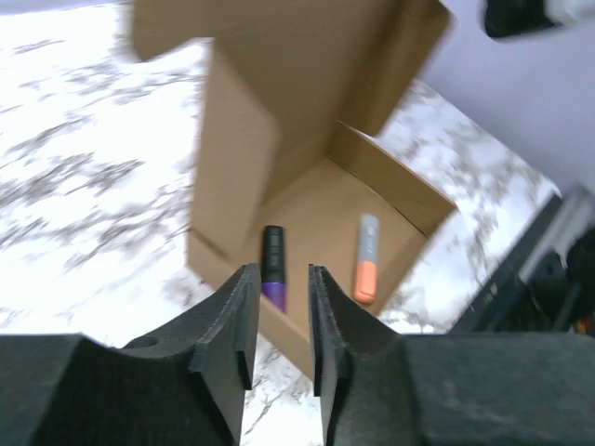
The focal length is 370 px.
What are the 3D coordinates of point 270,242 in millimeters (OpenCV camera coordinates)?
(-33, 16, 392)

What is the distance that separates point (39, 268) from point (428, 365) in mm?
391

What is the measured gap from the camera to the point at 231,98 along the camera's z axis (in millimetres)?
193

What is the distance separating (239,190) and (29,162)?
29.9cm

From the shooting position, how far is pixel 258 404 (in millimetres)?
316

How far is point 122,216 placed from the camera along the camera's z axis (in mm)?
381

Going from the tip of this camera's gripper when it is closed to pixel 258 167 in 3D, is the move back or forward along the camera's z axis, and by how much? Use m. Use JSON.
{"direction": "forward", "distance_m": 0.060}

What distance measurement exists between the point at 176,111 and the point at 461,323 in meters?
0.451

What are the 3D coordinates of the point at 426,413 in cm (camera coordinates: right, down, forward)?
(1.0, 1.5, 3.0)

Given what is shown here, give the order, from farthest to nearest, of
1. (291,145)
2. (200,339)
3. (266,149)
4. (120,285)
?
(291,145), (120,285), (266,149), (200,339)

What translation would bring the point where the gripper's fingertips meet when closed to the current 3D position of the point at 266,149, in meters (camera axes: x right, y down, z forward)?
(-0.012, -0.061, 0.047)

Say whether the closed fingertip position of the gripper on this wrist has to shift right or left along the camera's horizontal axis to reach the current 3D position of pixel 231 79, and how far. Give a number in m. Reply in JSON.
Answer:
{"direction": "left", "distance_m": 0.029}

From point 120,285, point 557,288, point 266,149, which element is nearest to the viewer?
point 266,149

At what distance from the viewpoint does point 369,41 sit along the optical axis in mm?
347

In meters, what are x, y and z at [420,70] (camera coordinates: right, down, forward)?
(0.124, -0.162, 0.373)

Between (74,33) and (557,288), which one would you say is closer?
(557,288)

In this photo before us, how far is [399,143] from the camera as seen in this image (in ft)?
1.905

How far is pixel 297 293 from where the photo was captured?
0.385 metres

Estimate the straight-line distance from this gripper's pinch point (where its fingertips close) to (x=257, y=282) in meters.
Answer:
0.017

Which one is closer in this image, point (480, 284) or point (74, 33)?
point (480, 284)

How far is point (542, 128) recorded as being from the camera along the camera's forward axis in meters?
0.638

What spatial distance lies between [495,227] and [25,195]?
0.591 m

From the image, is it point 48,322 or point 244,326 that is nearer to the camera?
point 244,326

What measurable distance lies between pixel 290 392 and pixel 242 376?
24.8 cm

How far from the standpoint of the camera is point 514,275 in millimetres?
487

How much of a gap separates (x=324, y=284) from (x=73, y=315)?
293 millimetres

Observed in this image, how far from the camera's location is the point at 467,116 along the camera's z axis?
0.711 metres
